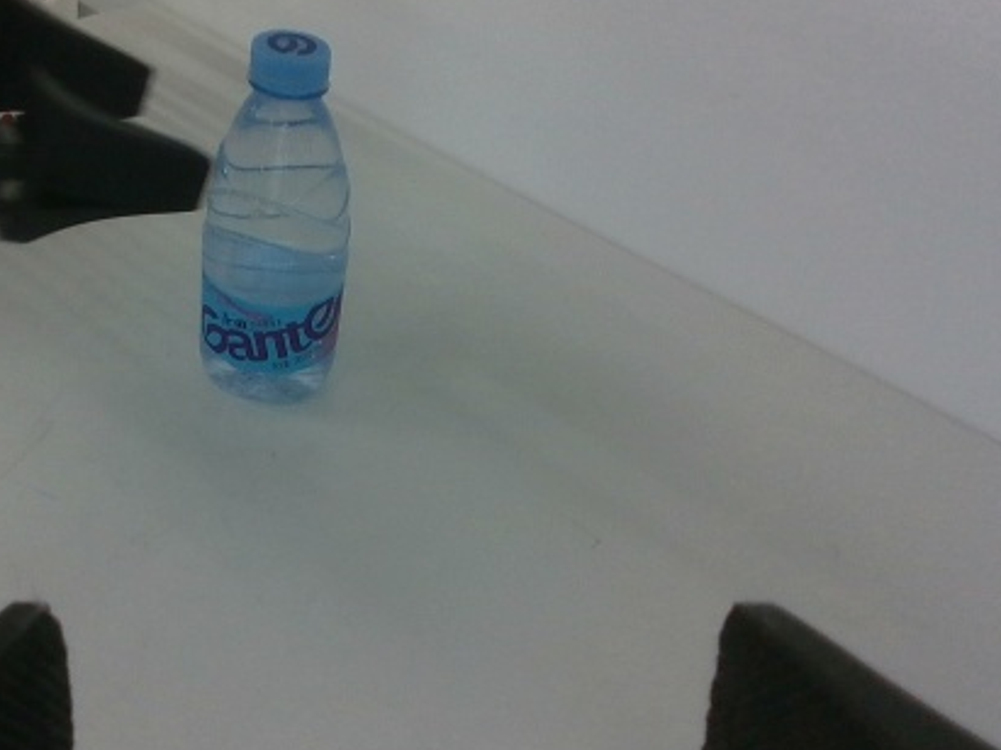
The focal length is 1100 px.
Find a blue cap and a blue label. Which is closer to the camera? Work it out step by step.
Blue cap: pixel (293, 57), depth ≈ 41.3 cm
Blue label: pixel (271, 342), depth ≈ 49.2 cm
Comparison: 41.3 < 49.2
Closer to the camera: blue cap
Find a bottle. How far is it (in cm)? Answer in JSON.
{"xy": [276, 220], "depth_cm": 45.5}
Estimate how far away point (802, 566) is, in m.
0.483
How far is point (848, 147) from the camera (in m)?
0.550
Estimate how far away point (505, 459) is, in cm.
51.6
